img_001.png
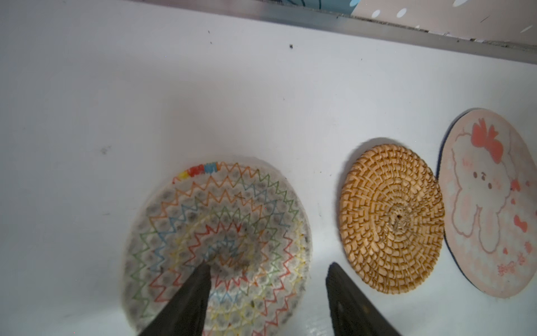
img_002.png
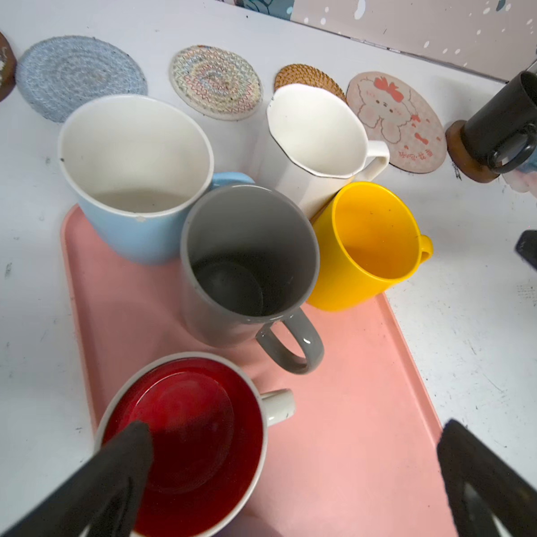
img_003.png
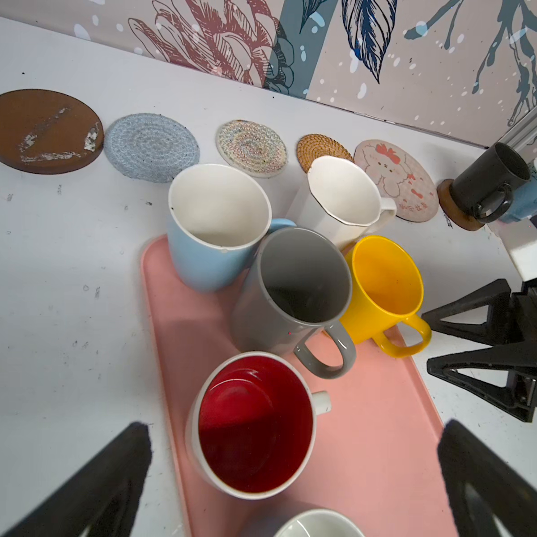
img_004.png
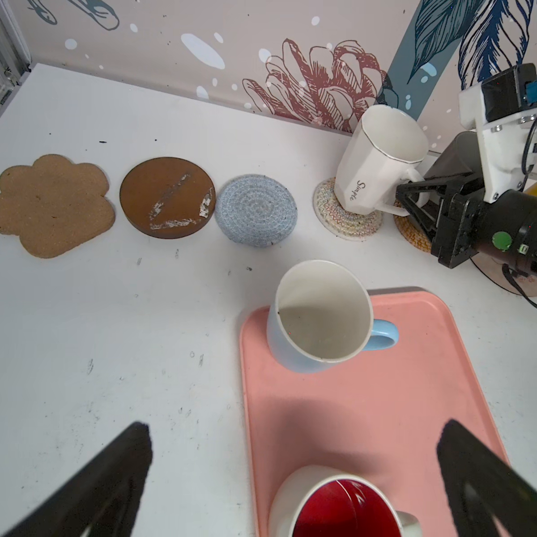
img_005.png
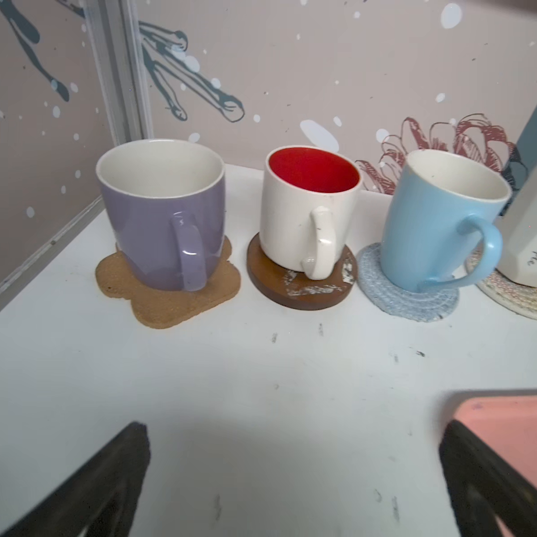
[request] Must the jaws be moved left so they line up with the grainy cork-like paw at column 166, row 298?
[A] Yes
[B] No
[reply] [A]
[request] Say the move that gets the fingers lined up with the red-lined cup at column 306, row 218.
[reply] Right: 0.013 m, then up: 0.011 m
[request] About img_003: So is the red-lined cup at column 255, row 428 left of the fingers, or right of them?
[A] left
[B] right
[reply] [A]
